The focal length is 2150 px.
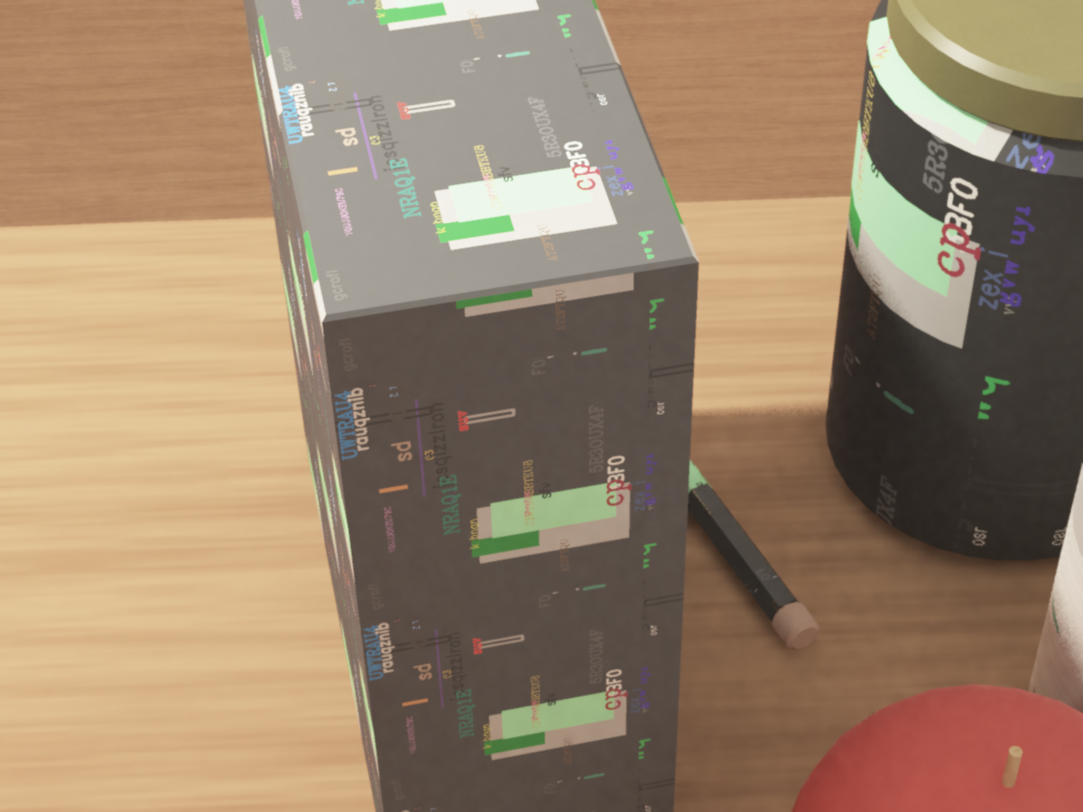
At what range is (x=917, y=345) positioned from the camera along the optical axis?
0.507 meters

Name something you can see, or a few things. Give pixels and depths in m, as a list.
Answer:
- pencil [750, 564]: 0.542 m

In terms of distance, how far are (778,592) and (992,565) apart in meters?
0.059

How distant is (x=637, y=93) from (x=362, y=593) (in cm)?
179.5

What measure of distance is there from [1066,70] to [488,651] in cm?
17.0

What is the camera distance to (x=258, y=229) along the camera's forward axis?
647mm

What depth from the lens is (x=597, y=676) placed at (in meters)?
0.426

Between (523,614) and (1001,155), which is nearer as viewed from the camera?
(523,614)

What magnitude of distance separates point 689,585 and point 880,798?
136 mm

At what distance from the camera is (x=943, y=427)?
518 millimetres

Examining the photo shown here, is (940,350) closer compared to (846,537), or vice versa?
(940,350)

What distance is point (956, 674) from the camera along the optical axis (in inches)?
20.77

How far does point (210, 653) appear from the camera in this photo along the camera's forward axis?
1.759 feet

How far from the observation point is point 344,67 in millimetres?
389

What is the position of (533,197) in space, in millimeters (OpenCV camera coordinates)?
(-1, -35, 363)

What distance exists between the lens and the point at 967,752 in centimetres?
42.0

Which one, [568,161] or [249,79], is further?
[249,79]

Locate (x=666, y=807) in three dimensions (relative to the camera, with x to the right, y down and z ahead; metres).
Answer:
(0.027, 0.087, 0.465)
